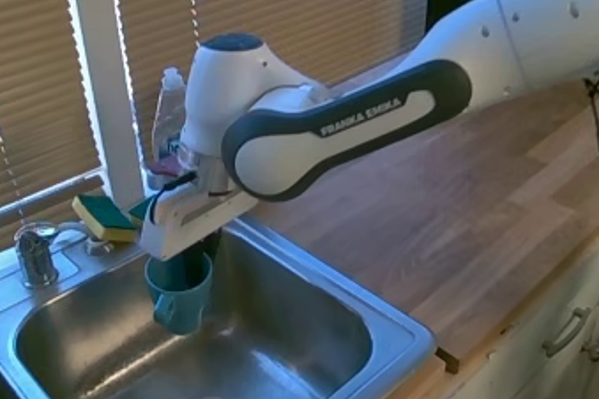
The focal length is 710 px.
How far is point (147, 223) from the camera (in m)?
0.828
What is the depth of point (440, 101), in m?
0.682
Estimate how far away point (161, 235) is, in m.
0.819
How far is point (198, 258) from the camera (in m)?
0.922
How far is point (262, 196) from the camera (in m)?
0.737
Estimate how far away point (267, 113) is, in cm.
72.7
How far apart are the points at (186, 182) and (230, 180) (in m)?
0.053
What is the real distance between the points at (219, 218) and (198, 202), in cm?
6.6
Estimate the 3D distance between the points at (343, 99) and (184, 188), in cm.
24.6
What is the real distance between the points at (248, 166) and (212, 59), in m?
0.142
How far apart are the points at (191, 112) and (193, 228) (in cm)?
15.0
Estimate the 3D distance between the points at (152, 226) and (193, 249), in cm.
10.4
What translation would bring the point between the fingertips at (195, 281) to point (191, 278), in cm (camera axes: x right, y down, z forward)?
-0.2, -0.8, -1.6
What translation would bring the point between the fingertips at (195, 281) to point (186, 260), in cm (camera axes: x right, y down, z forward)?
-0.8, -3.3, -2.7
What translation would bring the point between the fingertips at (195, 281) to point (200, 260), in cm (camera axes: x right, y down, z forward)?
1.2, -3.4, -3.3
